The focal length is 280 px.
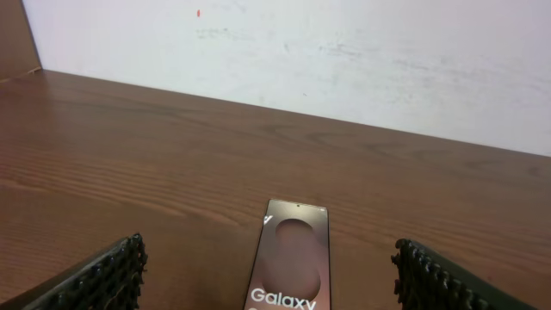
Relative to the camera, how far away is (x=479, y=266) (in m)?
0.322

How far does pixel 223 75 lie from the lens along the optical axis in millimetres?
578

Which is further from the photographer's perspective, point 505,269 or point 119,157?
point 119,157

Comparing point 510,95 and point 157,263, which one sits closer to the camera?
point 157,263

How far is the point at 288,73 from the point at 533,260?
18.67 inches

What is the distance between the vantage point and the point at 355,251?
314mm

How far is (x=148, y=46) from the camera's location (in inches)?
21.91

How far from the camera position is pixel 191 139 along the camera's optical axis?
0.457m

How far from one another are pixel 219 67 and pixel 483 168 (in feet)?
1.826

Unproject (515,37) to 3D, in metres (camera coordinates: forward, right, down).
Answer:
(0.514, 0.441, -0.219)

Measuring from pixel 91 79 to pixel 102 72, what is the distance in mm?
28

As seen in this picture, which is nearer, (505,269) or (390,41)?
(505,269)

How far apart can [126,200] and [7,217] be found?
0.106 m

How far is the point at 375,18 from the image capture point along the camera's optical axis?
50.7cm

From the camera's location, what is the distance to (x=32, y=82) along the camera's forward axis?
542 millimetres

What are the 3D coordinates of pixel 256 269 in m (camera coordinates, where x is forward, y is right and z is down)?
(0.272, -0.020, 0.112)

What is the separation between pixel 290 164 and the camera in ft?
1.446
